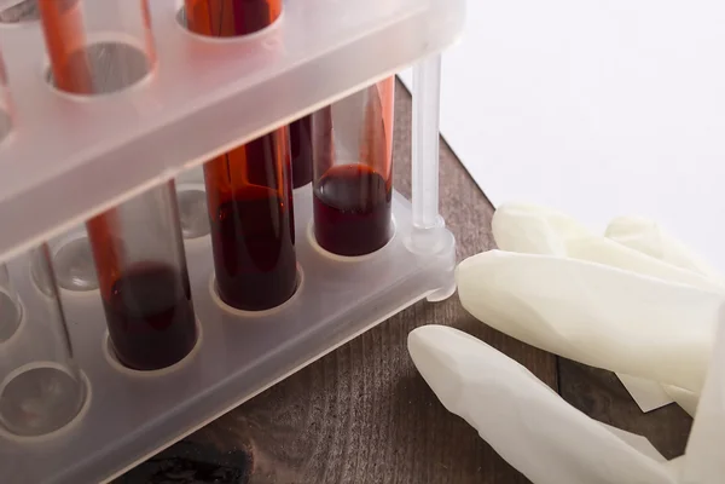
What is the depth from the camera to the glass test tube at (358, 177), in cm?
32.4
